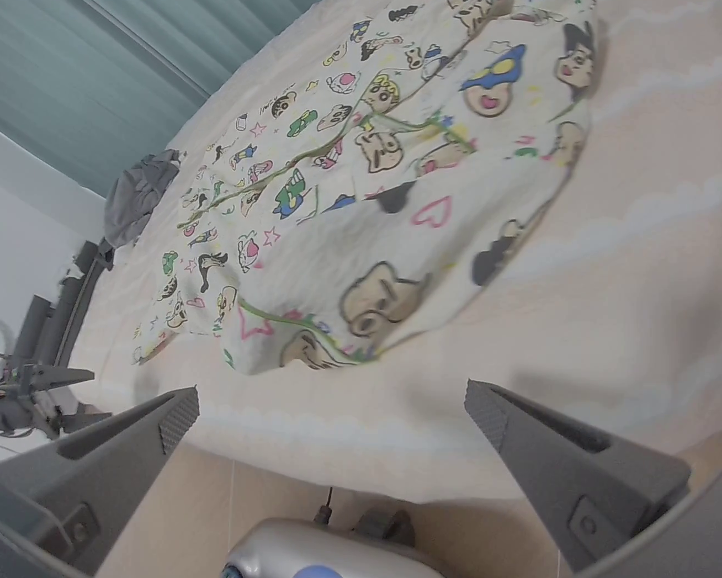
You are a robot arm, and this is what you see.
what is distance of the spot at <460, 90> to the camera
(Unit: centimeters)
Roughly 14.9 centimeters.

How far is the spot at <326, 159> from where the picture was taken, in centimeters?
It's roughly 24.8 centimeters from the lens.

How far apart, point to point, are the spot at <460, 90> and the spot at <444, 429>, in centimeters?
About 19.0 centimeters, straight-line.

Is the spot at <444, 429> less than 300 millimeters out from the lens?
yes

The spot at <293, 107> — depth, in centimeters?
Depth: 34.2 centimeters.

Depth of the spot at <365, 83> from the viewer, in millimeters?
That's 270 millimeters.

